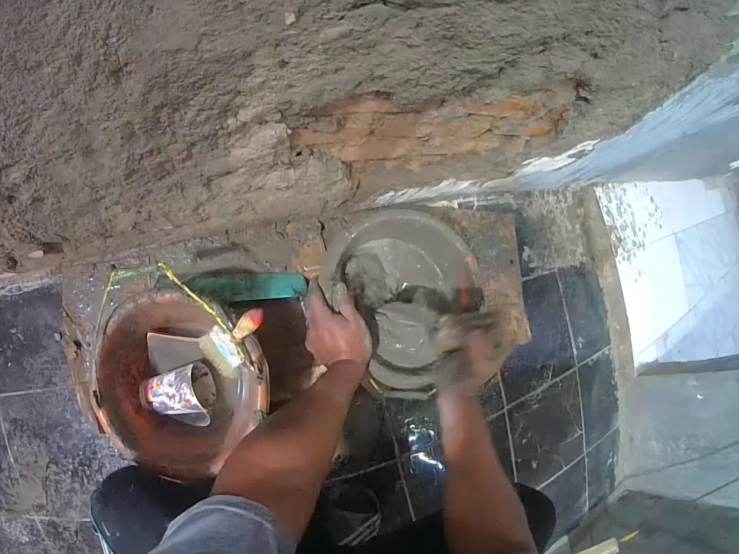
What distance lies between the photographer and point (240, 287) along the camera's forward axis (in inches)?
25.37

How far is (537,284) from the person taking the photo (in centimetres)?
97.9

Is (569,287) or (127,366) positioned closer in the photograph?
(127,366)

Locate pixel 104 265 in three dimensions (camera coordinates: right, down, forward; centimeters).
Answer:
(-54.4, -1.8, 61.2)

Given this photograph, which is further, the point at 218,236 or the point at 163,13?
the point at 218,236

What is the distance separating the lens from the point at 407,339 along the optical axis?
617 millimetres

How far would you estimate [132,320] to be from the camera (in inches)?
18.93

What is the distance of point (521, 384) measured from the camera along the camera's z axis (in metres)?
0.874

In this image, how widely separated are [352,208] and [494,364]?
1.505 ft

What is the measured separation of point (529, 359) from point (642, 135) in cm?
64.1

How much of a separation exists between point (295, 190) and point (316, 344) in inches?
10.02

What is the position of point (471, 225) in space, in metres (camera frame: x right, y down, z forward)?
(0.256, -0.129, 0.892)

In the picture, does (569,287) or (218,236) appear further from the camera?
(569,287)

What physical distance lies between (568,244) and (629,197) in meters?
0.406

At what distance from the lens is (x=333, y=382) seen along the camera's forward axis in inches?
18.87

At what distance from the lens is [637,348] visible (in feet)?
3.240

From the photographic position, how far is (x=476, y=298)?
2.092 feet

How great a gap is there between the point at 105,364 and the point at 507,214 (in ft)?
3.158

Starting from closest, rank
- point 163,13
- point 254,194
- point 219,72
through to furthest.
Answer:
point 163,13, point 219,72, point 254,194

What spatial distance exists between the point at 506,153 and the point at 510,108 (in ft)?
0.588

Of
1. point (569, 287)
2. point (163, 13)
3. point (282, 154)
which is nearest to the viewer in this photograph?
point (163, 13)

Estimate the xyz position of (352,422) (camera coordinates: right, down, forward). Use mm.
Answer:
(-35, 303, 724)

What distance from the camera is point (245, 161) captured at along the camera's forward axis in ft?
1.499
